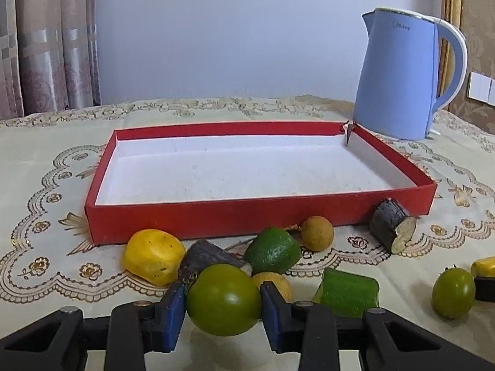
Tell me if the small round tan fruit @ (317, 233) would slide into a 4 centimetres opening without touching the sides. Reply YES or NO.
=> YES.
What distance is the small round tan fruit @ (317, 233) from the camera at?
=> 23.9 centimetres.
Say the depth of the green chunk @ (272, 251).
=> 21.1 centimetres.
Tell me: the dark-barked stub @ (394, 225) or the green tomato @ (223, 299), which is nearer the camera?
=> The green tomato.
